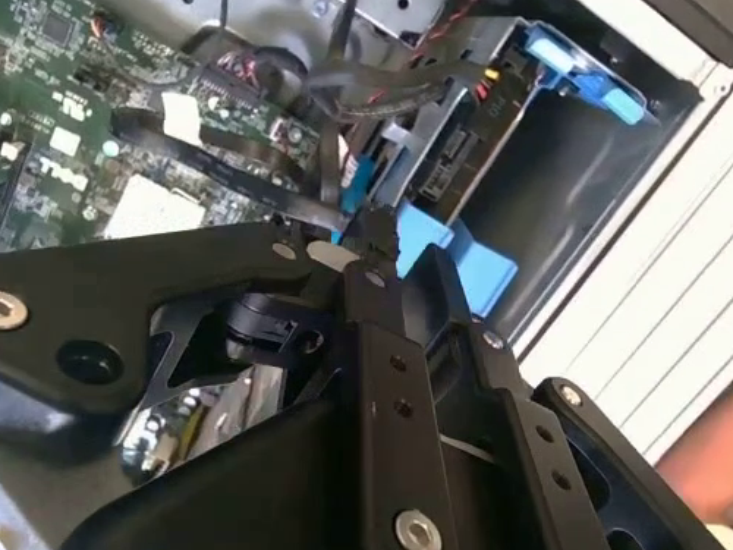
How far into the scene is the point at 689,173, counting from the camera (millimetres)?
386 millimetres or so.

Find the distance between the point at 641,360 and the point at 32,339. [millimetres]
About 459 millimetres.

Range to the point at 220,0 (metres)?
Roughly 0.309 metres.

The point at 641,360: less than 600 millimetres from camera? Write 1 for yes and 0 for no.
1

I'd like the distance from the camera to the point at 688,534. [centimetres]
8.8 centimetres, roughly.

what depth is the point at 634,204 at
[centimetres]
20.8 centimetres from the camera.

